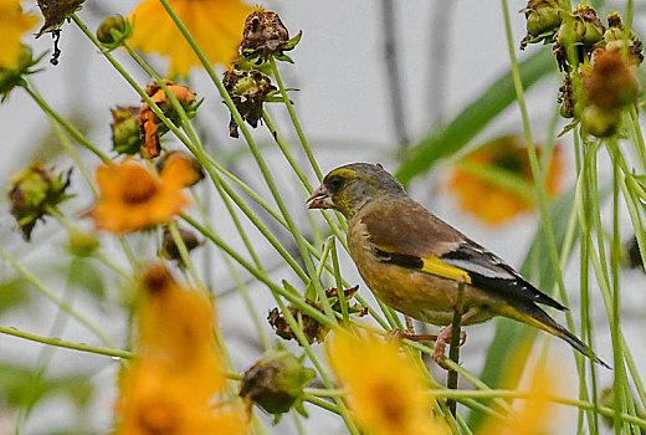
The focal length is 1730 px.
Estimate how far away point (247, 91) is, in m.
0.600
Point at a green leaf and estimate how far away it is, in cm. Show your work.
Location: (473, 117)
Opposite edges: (398, 178), (552, 55)
Size in pixels = √((552 - 398)² + (178 - 55)²) = 197 px
Physical size ≈ 8.4 cm
Depth = focal length · physical size / size in pixels = 1730 · 8.4 / 197 = 73.8 cm
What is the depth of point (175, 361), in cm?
40.7
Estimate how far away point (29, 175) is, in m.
0.651
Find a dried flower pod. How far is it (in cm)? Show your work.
Location: (36, 195)
Opposite edges: (18, 225), (52, 169)
Size in pixels = √((52 - 18)² + (225 - 169)²) = 66 px
Physical size ≈ 2.5 cm
Depth = focal length · physical size / size in pixels = 1730 · 2.5 / 66 = 65.5 cm
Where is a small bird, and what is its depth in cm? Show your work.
Location: (427, 257)
Opposite edges: (318, 188), (606, 364)
Size in pixels = √((606 - 318)² + (364 - 188)²) = 338 px
Physical size ≈ 14.2 cm
Depth = focal length · physical size / size in pixels = 1730 · 14.2 / 338 = 72.7 cm
